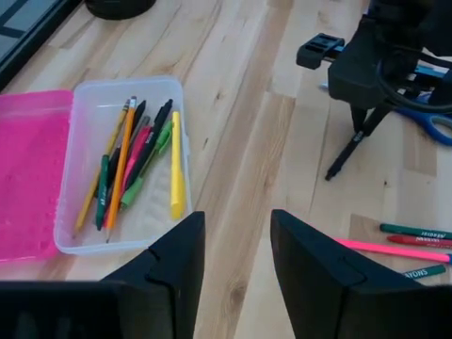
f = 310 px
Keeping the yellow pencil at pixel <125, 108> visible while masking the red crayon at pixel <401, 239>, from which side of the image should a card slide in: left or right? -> Right
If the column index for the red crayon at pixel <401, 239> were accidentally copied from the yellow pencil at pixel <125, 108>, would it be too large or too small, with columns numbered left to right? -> Too small
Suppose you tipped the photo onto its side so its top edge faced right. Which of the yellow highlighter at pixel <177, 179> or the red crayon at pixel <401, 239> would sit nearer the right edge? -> The yellow highlighter
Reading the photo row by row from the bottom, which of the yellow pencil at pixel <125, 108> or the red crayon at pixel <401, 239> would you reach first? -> The red crayon
